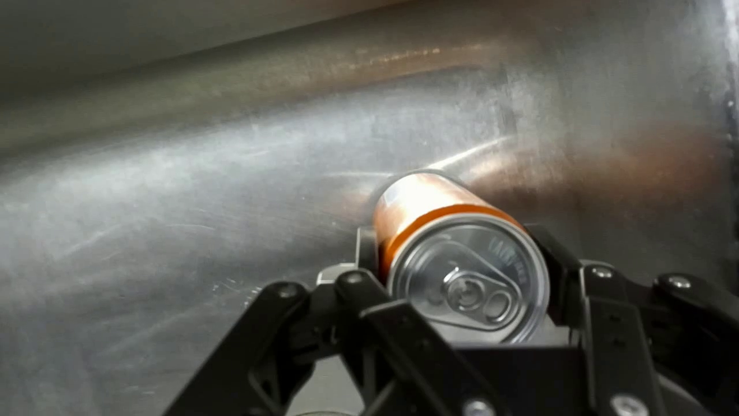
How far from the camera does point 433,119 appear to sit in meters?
0.214

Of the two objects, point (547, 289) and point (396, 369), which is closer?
point (396, 369)

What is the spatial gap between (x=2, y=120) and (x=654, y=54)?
283 mm

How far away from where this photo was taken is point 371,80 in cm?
21.0

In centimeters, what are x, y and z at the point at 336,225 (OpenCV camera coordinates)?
(-1.9, 0.9, 22.4)

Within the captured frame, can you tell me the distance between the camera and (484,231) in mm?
131

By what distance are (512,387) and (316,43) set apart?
0.176 m

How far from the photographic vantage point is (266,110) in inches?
8.39

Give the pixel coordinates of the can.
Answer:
(421, 193)

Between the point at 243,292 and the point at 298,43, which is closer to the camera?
the point at 298,43

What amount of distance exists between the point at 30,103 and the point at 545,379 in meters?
0.249

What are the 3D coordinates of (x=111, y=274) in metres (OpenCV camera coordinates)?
(-0.142, 0.036, 0.230)

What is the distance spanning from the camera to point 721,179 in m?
0.125

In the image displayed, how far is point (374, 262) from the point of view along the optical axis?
13.6cm

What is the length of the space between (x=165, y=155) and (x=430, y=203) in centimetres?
14.7

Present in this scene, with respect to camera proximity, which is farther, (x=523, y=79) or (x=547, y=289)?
(x=523, y=79)

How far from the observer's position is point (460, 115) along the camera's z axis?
0.214 metres

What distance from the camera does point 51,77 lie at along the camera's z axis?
0.194m
